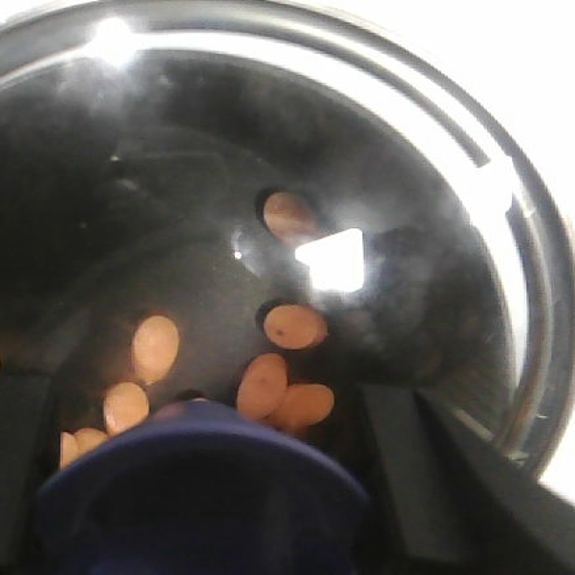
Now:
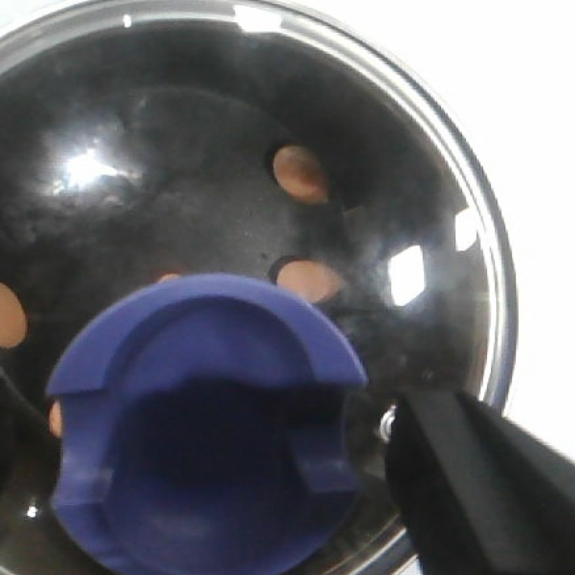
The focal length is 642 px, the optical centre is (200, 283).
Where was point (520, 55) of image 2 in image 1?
[512, 98]
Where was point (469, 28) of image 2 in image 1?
[460, 70]
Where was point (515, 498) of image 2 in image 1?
on the gripper
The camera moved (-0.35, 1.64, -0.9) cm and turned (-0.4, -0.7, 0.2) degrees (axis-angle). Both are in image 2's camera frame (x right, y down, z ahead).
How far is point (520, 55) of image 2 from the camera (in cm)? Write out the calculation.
In image 1: (512, 98)
Lens distortion: small
With the camera's turn undone = (512, 98) rotated by (0.4, 0.7, -0.2) degrees = (522, 91)
Disparity in y = 91 − 55 = 36 px
Pixels from centre = 91 − 283 = -192 px
Depth = (focal length × move down − pixels from centre × move ahead) / disparity = (642 × 1.64 − (-192) × (-0.9)) / 36 = (1052.88 − 172.8) / 36 = 880.08 / 36 = 24.4 cm
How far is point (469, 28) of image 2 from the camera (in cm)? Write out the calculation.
In image 1: (460, 70)
Lens distortion: small
With the camera's turn undone = (460, 70) rotated by (0.4, 0.7, -0.2) degrees = (469, 63)
Disparity in y = 63 − 28 = 35 px
Pixels from centre = 63 − 283 = -220 px
Depth = (focal length × move down − pixels from centre × move ahead) / disparity = (642 × 1.64 − (-220) × (-0.9)) / 35 = (1052.88 − 198) / 35 = 854.88 / 35 = 24.4 cm
